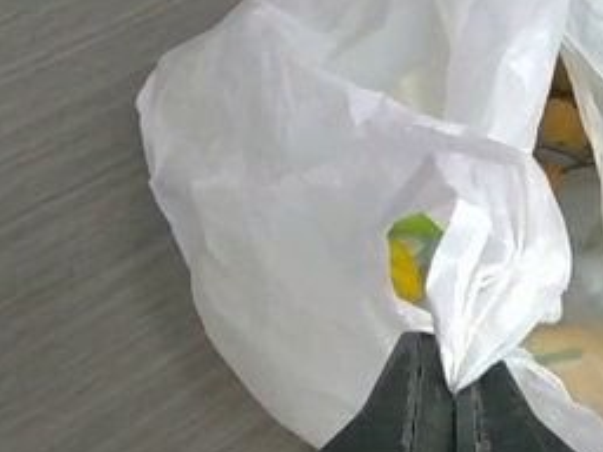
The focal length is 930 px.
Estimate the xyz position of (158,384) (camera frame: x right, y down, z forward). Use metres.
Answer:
(-0.065, 0.075, 0.452)

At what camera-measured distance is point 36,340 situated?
45.4 centimetres

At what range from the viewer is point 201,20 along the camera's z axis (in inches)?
19.81

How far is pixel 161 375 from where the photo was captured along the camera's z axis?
45.3cm

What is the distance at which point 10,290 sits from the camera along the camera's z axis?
460mm

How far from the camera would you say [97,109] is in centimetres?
48.6

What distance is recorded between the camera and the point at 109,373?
452mm

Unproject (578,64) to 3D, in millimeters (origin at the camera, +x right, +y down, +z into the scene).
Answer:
(110, -65, 358)

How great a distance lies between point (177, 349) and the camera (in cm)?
45.7

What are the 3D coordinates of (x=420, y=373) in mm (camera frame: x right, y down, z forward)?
(16, 20, 126)

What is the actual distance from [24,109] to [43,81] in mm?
17

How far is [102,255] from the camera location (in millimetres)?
467

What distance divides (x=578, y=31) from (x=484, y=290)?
249mm

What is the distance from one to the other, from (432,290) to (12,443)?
1.160ft

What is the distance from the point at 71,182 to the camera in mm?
476
